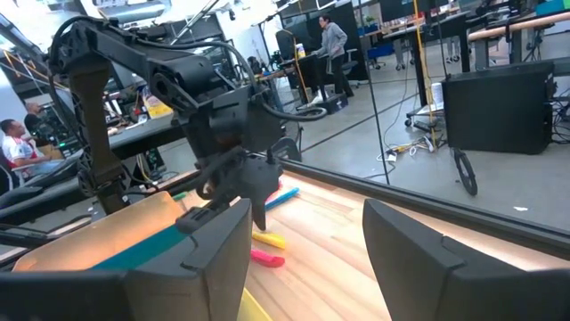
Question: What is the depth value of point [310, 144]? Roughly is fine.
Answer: 342 cm

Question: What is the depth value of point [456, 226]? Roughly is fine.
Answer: 35 cm

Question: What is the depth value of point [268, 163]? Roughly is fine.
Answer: 39 cm

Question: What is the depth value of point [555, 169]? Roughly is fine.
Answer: 160 cm

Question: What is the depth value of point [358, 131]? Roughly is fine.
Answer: 333 cm

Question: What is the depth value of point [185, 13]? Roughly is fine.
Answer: 497 cm

